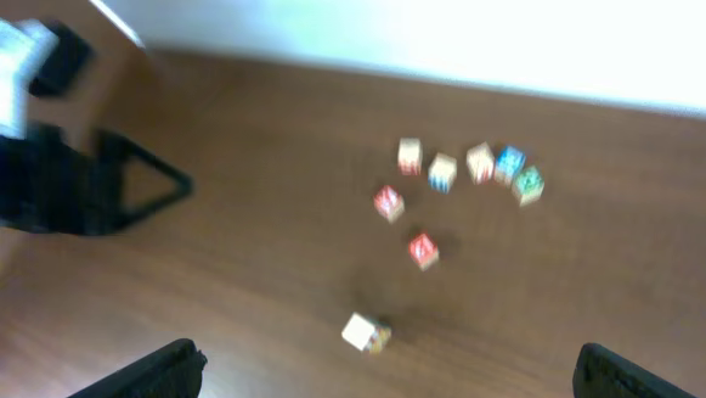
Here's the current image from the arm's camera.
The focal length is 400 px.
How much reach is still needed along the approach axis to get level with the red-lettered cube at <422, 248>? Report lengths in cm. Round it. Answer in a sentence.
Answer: Projected onto the approach axis, the distance from the fingertips to the red-lettered cube at <422, 248> comes to 39 centimeters.
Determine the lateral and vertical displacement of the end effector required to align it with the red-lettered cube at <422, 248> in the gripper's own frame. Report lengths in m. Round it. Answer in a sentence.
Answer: To line the gripper up with the red-lettered cube at <422, 248> in its own frame, it should move 0.05 meters right and 0.19 meters down.
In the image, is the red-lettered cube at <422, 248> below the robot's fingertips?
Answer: No.
